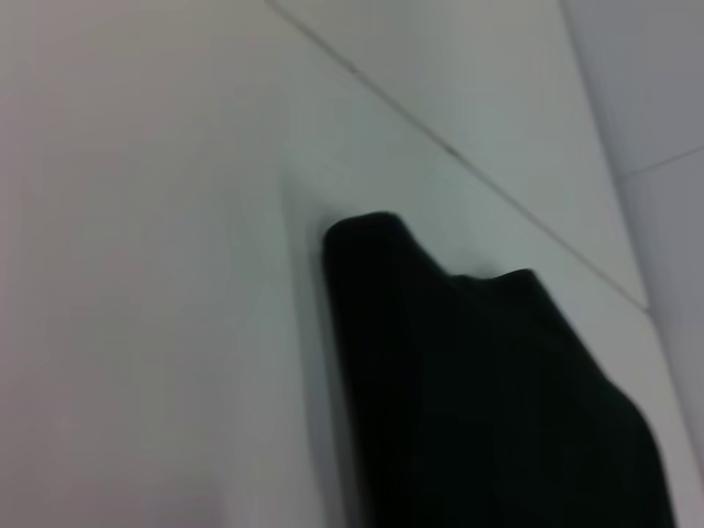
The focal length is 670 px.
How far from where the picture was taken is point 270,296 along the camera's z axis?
0.228 m

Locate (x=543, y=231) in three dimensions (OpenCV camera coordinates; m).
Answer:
(0.153, -0.028, 0.516)

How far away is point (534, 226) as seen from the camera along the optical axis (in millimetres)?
500

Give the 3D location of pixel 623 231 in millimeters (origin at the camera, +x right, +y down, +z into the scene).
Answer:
(308, -40, 745)

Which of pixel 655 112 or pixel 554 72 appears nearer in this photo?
pixel 554 72

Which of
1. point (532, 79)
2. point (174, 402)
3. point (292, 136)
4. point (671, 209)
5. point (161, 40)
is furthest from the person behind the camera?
point (671, 209)

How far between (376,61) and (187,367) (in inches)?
9.14

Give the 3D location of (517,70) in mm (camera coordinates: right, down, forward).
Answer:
(153, -174, 595)

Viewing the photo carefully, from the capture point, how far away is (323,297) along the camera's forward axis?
254 millimetres

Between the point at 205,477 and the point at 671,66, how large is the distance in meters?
0.862

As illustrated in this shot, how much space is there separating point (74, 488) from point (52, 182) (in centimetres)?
7.6

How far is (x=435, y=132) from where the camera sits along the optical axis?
399mm

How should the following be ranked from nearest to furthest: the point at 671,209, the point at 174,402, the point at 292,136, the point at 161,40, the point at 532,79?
the point at 174,402 → the point at 161,40 → the point at 292,136 → the point at 532,79 → the point at 671,209

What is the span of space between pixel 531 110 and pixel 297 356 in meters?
0.443

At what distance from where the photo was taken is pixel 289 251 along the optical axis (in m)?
0.246

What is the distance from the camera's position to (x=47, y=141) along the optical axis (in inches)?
6.94

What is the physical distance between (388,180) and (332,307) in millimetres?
97

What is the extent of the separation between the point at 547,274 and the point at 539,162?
0.407 ft

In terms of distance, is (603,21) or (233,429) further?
(603,21)

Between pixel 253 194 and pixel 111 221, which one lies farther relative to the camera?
pixel 253 194

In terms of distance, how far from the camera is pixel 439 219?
365 millimetres

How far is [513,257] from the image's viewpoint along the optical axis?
1.444 feet

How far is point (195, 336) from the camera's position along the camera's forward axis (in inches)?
7.69
